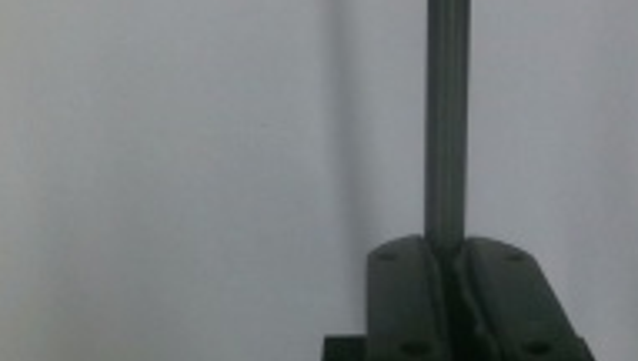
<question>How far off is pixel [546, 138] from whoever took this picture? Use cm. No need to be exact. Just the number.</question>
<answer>17</answer>
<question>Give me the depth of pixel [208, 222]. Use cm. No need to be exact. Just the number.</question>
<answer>18</answer>
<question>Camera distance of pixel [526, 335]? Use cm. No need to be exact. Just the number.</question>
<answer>8</answer>
